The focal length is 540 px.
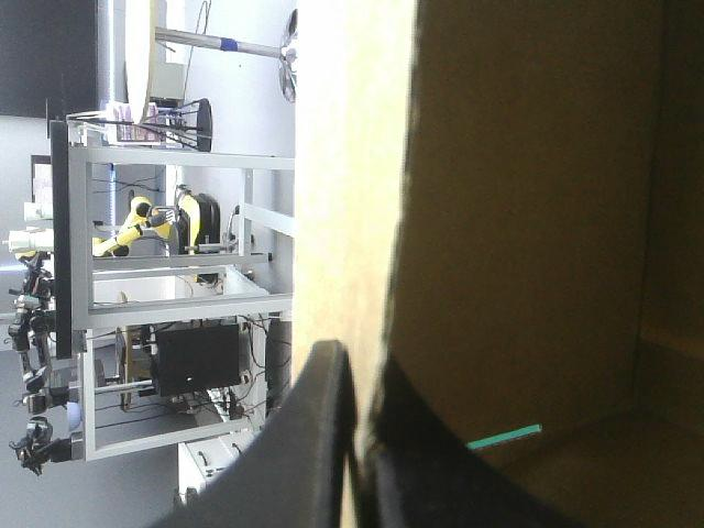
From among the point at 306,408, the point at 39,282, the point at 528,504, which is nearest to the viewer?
the point at 528,504

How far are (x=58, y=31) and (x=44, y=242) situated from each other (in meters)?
2.503

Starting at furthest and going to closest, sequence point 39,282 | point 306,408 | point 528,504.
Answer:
point 39,282, point 306,408, point 528,504

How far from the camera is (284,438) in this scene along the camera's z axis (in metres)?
0.079

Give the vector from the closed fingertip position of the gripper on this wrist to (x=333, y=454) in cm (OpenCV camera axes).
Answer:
(-0.4, -0.1, -4.3)

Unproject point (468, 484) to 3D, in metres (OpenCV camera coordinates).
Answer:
(0.014, 0.030, 0.066)

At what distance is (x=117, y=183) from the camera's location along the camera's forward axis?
5577 mm

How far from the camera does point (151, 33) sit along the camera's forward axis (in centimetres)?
242.4

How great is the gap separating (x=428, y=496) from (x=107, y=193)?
601.2cm

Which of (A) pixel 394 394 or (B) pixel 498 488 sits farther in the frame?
(A) pixel 394 394

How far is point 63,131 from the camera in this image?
212.0 centimetres

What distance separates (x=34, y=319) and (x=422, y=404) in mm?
3774

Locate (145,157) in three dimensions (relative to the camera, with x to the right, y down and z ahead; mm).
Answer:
(-859, -339, 2326)

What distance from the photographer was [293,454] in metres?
0.075

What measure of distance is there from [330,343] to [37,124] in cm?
568.2

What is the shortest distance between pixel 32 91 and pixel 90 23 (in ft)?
2.670

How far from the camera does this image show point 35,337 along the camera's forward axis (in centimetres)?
336.5

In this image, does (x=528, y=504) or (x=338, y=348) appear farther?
(x=338, y=348)

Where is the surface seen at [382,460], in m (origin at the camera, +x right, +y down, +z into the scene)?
(0.005, 0.030, 0.073)

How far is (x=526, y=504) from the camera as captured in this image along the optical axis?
62 millimetres

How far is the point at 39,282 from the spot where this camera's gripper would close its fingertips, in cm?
384.2

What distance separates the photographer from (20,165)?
16.060ft

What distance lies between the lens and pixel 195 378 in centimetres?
396.1

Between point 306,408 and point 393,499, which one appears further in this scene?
point 306,408

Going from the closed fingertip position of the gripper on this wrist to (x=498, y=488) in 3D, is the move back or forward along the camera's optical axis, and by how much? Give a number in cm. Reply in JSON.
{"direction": "back", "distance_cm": 5.5}
